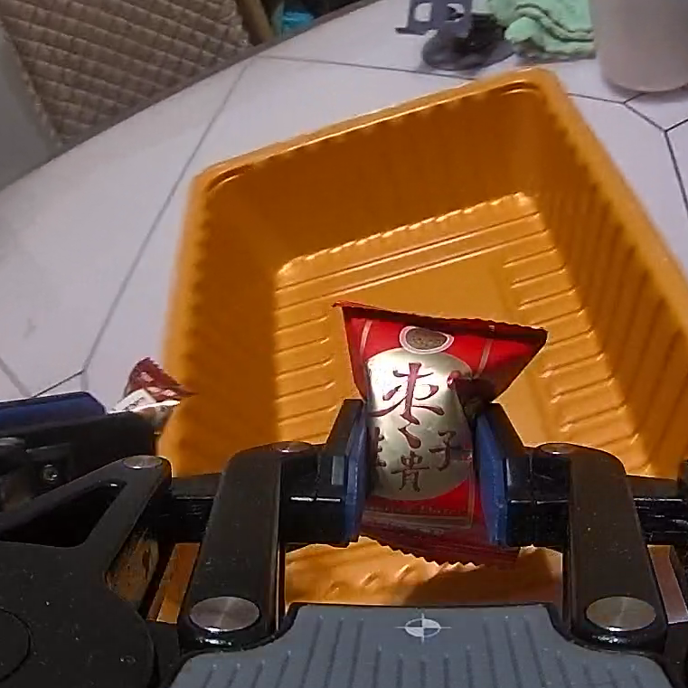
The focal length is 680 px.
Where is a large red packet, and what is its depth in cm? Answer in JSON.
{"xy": [425, 375], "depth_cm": 13.5}
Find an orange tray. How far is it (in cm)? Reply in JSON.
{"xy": [475, 200], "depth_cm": 39.8}
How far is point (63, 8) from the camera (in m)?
1.037
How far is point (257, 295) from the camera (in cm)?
36.7
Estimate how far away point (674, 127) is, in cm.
41.4
